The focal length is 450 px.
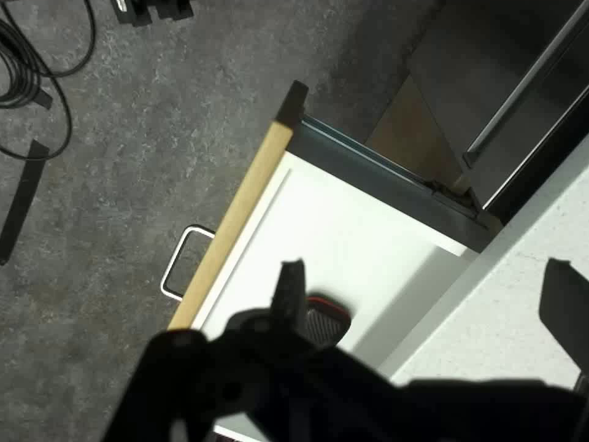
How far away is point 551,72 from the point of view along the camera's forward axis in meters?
0.390

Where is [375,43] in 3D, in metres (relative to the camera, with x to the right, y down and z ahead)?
(0.199, -0.436, 1.093)

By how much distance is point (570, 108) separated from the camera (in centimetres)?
34.3

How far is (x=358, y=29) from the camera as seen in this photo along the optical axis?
1.082 meters

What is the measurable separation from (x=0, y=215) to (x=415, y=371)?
1473 mm

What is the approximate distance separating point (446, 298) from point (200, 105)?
3.223 feet

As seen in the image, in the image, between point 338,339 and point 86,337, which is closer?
point 338,339

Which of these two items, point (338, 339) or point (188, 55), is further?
point (188, 55)

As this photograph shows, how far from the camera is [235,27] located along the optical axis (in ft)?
3.657

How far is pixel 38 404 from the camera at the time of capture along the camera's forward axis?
1.917 metres

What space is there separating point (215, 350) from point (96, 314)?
5.538 ft

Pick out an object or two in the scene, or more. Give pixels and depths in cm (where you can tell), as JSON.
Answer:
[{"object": "top drawer", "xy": [346, 209]}, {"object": "bar handle", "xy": [175, 257], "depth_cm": 54.5}, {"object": "black case", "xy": [328, 322], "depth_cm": 56.9}]

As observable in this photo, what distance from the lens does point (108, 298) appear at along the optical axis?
159.5cm

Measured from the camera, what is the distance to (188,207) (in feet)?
4.520

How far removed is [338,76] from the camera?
114.0 cm

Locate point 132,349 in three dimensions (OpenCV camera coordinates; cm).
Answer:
(-58.6, 47.0, 170.4)

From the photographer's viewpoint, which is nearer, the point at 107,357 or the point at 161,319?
the point at 161,319

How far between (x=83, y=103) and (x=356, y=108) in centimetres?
72.9
